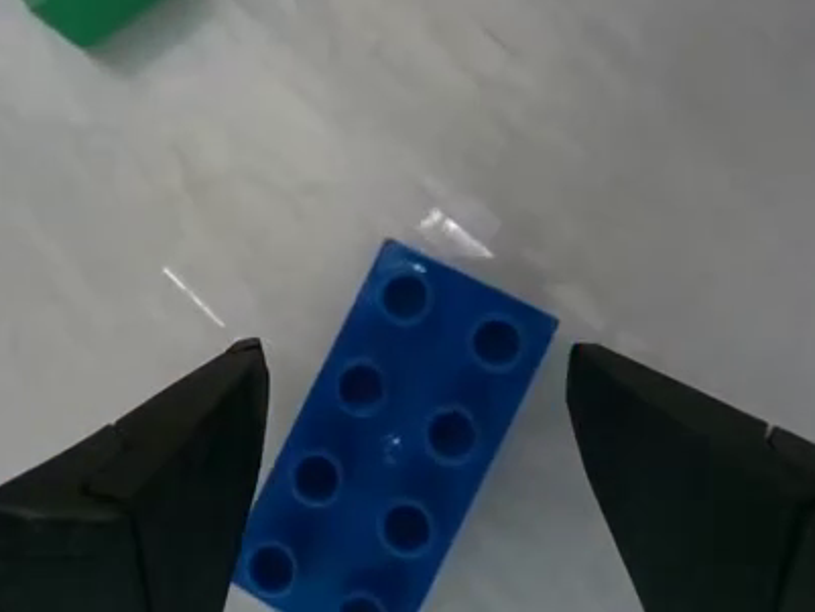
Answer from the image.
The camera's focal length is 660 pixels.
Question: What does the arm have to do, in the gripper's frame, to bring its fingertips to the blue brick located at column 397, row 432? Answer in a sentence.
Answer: The move is 4 mm left, 9 mm down and 5 mm back.

